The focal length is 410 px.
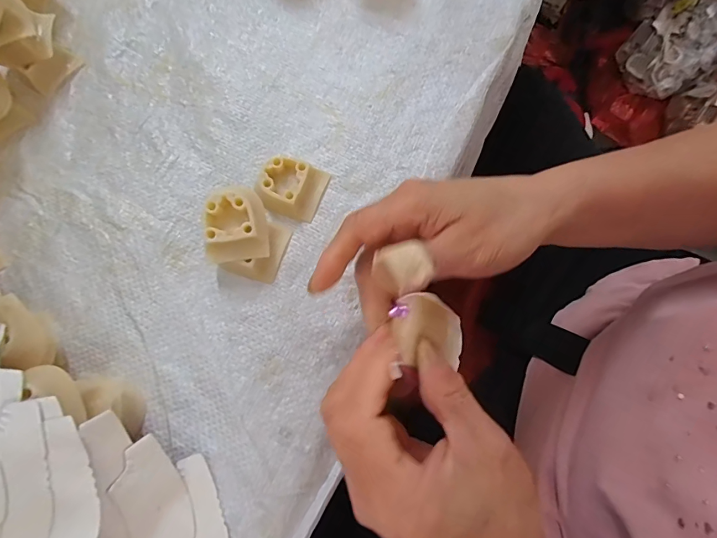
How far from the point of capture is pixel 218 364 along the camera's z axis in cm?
25.2

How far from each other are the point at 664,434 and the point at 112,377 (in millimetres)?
318

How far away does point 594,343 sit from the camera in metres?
0.310

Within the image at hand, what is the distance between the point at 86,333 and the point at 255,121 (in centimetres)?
17.8

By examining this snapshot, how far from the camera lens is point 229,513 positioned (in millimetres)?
231

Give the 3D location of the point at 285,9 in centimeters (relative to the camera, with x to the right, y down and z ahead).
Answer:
(-5.6, -19.8, 31.6)

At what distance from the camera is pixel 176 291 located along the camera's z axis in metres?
0.262

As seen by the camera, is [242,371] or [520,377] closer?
[242,371]

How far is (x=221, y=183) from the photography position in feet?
0.928

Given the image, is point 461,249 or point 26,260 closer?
point 461,249

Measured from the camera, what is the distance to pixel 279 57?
12.05 inches

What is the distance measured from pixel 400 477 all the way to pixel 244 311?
148 millimetres

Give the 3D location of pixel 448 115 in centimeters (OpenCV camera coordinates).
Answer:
(6.4, -10.9, 29.4)

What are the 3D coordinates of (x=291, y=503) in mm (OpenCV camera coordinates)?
(-38, 134, 236)

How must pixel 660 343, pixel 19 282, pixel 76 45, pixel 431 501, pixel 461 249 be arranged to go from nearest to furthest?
pixel 431 501 → pixel 461 249 → pixel 660 343 → pixel 19 282 → pixel 76 45

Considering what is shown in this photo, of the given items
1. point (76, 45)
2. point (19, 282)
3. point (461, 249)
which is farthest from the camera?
point (76, 45)

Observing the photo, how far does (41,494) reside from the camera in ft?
0.609

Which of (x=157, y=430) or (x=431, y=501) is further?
(x=157, y=430)

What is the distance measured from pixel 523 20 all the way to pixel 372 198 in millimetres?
191

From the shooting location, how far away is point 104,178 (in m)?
0.279

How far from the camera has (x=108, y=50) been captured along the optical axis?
1.005 feet

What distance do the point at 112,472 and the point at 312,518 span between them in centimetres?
11.0

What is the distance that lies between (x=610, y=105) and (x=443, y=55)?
96.9cm
